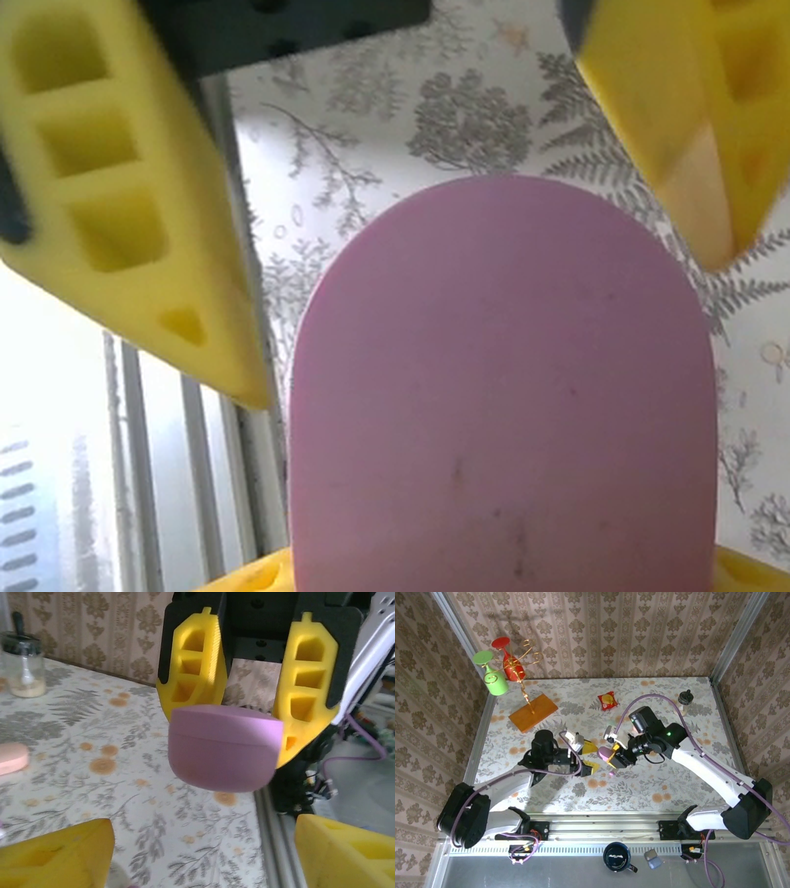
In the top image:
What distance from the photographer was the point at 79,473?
37.4 centimetres

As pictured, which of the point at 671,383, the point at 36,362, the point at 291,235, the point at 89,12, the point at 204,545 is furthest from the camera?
the point at 36,362

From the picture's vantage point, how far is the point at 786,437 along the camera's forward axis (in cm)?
27.2

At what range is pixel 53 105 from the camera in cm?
10.6

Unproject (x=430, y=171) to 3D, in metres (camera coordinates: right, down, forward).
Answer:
(0.017, -0.059, 0.362)

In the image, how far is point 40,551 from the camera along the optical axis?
14.50 inches

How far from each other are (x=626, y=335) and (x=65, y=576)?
0.358 m

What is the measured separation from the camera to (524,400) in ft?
0.220

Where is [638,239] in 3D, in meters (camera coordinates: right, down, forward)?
(0.022, -0.005, 0.067)

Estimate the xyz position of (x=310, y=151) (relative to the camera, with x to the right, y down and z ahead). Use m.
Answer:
(-0.041, -0.072, 0.388)

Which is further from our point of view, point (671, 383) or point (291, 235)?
point (291, 235)

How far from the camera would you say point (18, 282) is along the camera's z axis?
16.70 inches

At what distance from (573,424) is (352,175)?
1.045 ft

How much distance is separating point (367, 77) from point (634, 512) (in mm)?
351

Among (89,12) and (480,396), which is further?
(89,12)

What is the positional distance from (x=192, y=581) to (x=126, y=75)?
28.0 centimetres

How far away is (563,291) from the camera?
6.7 centimetres

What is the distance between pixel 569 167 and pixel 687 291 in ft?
0.923

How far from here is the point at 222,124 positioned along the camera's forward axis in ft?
1.353

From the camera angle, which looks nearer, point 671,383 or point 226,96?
point 671,383

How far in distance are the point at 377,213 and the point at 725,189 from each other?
0.866ft

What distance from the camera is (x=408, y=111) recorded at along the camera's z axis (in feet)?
1.234

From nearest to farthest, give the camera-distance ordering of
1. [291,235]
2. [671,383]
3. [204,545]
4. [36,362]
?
[671,383] → [204,545] → [291,235] → [36,362]
